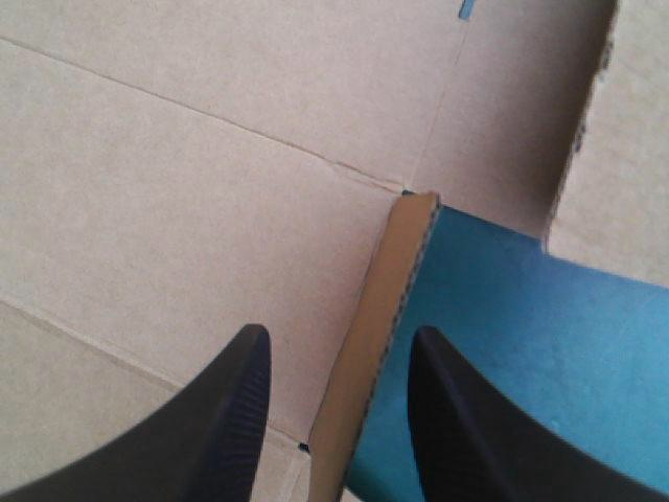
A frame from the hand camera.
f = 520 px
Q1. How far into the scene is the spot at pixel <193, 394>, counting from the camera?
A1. About 8.7 cm

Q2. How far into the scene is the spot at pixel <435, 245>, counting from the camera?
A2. About 18.3 cm

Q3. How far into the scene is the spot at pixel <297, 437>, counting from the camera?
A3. About 19.7 cm

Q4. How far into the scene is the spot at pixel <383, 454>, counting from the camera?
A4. About 19.3 cm

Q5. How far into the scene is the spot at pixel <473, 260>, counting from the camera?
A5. About 18.1 cm

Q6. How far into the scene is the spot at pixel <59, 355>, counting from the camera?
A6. About 21.7 cm

